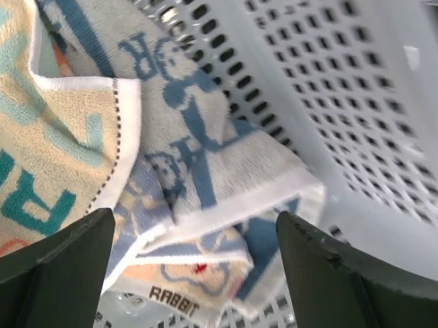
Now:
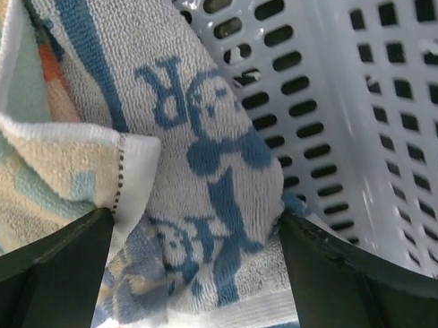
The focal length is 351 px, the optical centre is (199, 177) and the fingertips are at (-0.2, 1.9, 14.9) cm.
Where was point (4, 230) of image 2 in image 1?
[41, 176]
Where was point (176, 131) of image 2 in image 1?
[151, 80]
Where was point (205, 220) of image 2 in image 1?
[184, 141]
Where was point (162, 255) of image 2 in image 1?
[159, 182]
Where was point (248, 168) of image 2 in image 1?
[205, 94]
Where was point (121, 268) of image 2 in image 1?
[131, 199]
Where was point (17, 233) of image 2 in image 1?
[49, 178]
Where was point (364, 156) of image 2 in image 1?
[278, 87]
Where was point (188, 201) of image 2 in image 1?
[170, 130]
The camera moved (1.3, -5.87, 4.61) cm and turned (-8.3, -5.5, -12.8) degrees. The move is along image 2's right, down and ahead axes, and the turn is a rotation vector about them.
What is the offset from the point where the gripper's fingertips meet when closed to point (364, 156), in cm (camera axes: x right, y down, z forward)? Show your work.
In image 1: (278, 87)
Lens distortion: small
With the camera's turn undone = (278, 87) rotated by (8.3, 5.5, 12.8) degrees = (344, 53)
Shift in y = 53 - 156 = -103 px
Pixels from centre = 53 - 177 = -124 px
Depth = (focal length * move down - pixels from centre * move ahead) / shift = (351 * (-5.87) - (-124) * 4.61) / (-103) = (-2060.37 - (-571.64)) / (-103) = -1488.73 / (-103) = 14.5 cm
Right of the camera = (x - centre x) * depth / focal length = (364 - 199) * 14.5 / 351 = 6.8 cm
Down from the camera = (y - centre y) * depth / focal length = (156 - 177) * 14.5 / 351 = -0.9 cm
From the fingertips = (right, down, depth) - fingertips = (6.8, -0.9, 14.5) - (-0.2, 1.9, 14.9) = (7.0, -2.8, -0.4) cm
Between the fingers? no
